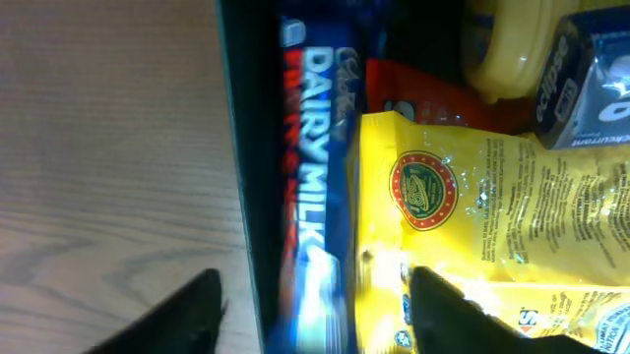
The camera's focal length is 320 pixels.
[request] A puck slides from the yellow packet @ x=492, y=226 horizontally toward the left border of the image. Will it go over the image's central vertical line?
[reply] yes
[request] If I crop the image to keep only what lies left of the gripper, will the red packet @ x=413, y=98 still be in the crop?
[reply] no
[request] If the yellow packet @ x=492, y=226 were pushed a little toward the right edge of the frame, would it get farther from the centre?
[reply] yes
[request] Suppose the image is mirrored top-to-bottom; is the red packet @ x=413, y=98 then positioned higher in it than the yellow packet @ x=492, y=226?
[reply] no
